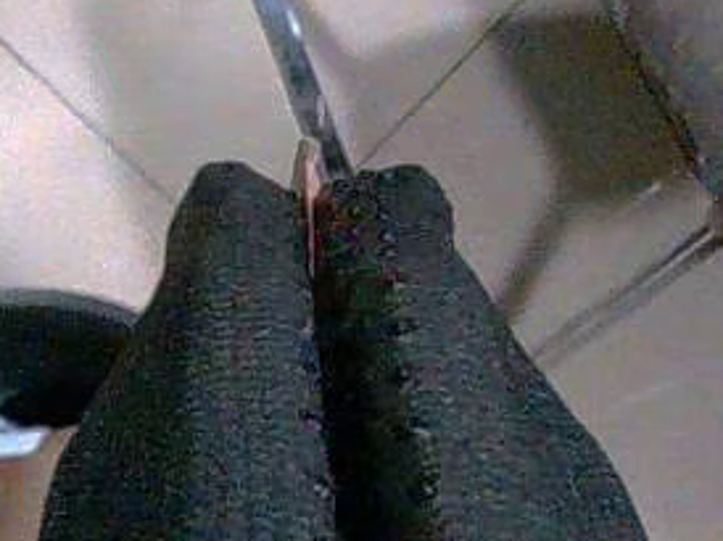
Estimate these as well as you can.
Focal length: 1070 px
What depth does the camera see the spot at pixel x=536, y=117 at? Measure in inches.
39.0

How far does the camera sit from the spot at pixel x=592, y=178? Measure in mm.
983

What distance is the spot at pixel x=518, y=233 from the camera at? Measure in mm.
935

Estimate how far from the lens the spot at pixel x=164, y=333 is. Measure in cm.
7.1

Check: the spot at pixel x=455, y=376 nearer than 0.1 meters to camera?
Yes.

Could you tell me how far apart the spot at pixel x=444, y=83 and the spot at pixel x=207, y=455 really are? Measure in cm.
93.4

